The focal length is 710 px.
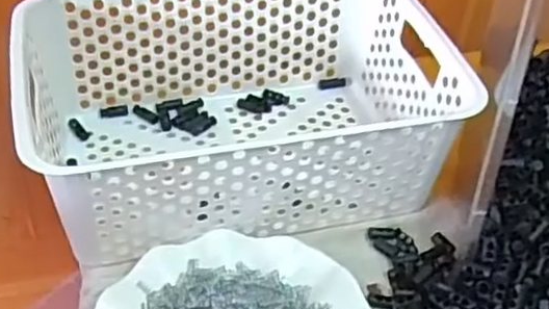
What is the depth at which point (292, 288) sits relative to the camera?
1.564ft

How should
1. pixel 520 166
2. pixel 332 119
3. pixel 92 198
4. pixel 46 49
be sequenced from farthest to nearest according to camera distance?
pixel 332 119
pixel 46 49
pixel 520 166
pixel 92 198

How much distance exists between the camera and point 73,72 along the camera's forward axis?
0.587 meters

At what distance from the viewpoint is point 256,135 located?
610 mm

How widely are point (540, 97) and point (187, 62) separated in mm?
284

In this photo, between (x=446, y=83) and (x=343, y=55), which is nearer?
(x=446, y=83)

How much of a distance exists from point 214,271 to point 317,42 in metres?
0.246

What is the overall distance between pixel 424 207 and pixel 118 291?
0.241m

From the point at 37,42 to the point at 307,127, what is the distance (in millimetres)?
234

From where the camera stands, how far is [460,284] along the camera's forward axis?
0.473 m

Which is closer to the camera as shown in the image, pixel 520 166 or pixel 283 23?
pixel 520 166

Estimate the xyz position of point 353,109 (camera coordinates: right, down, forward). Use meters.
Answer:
(0.070, -0.040, 0.642)

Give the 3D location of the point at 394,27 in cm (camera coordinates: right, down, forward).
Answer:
(9.8, -10.4, 59.3)

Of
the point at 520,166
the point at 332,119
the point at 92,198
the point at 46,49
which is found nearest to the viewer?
the point at 92,198

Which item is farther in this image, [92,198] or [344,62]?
[344,62]

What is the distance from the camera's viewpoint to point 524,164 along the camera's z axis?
49.1cm

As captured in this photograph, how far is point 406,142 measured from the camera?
475 mm

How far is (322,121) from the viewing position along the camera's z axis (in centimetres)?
62.7

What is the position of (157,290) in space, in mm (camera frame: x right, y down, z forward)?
(-78, 91, 468)

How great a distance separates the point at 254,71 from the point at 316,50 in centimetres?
5.9

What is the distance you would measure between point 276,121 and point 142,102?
0.387 feet

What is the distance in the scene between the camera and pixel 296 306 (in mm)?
455

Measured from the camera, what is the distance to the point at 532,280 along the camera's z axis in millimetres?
460
